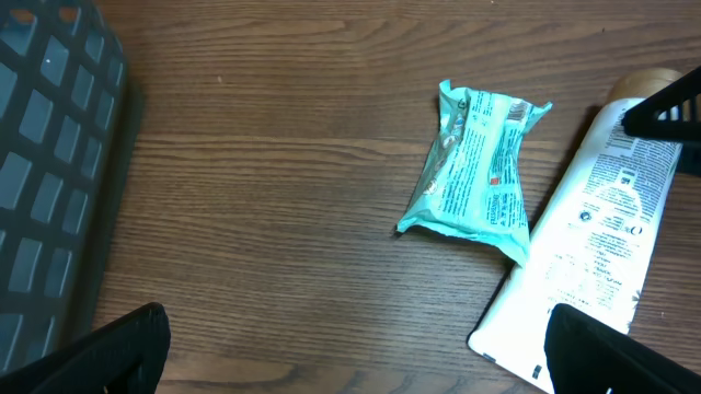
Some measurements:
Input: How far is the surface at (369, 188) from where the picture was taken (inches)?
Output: Roughly 10.1 in
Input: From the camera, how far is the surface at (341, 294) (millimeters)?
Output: Roughly 233 mm
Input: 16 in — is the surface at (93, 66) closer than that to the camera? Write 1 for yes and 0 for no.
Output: 1
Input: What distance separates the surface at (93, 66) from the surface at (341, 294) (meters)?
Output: Roughly 0.213 m
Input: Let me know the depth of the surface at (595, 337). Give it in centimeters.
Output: Roughly 7.1 cm
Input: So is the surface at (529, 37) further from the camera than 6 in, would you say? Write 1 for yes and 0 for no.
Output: 1
